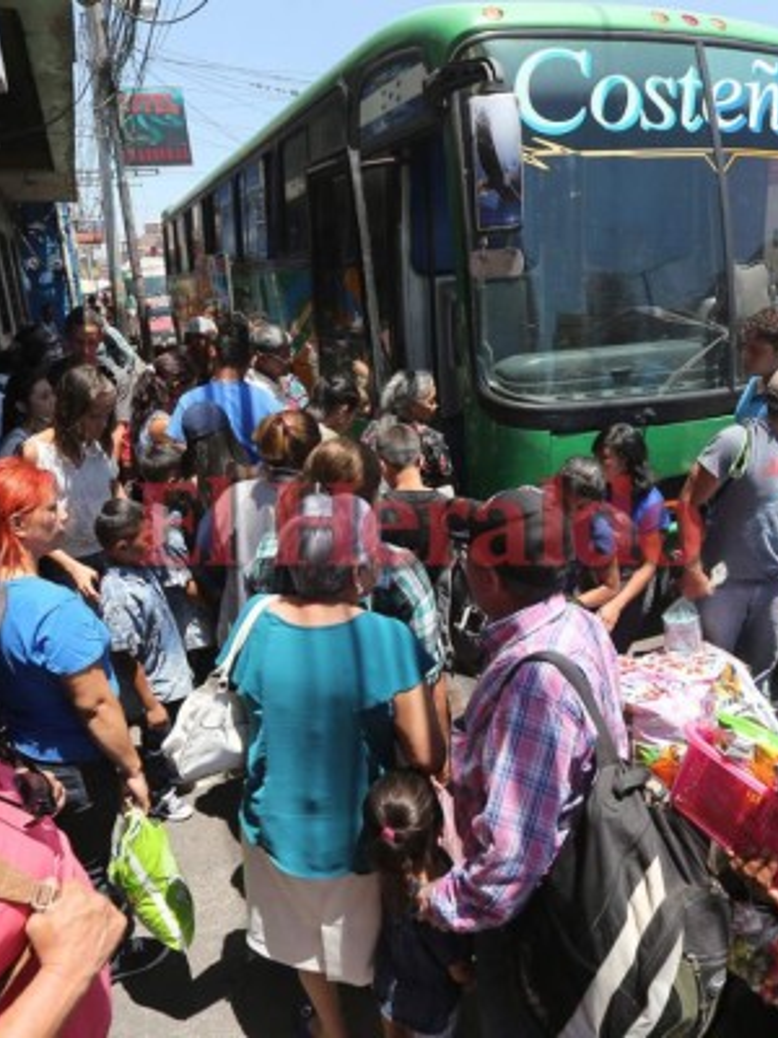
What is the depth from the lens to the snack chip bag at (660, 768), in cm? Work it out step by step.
Edge pixels: (634, 756), (683, 756)
True span across the view ≈ 13.8 cm
Span in the image = 683 − 634 = 49 px
Focal length ≈ 770 px
Distance from the camera = focal length × true span ÷ span in the image = 770 × 13.8 ÷ 49 = 216.9 cm
